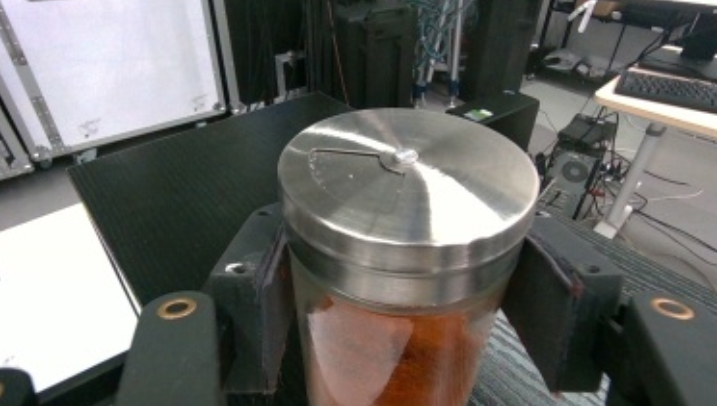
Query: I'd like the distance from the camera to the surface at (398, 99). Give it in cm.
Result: The depth is 211.1 centimeters.
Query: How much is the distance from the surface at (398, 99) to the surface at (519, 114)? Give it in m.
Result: Estimated: 0.669 meters.
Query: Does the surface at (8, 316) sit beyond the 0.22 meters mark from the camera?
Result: Yes.
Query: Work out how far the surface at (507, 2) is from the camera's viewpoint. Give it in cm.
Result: 197.9 centimeters, roughly.
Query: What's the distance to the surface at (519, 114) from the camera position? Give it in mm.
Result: Roughly 1626 millimeters from the viewpoint.
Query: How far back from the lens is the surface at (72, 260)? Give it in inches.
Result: Maybe 19.6 inches.
